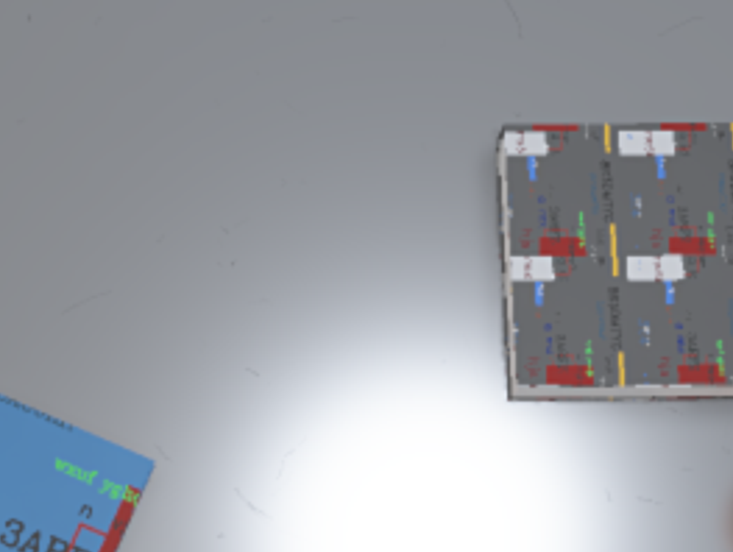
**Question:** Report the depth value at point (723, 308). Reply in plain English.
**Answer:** Roughly 1.2 m.

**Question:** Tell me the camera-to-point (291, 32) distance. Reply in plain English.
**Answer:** 1.3 m.

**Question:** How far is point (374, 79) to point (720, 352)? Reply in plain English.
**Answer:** That's roughly 0.2 m.

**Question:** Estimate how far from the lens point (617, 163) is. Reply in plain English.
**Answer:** Roughly 1.2 m.

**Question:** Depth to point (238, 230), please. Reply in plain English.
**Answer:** That's 1.2 m.

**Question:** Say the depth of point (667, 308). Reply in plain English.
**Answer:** Roughly 1.2 m from the viewpoint.

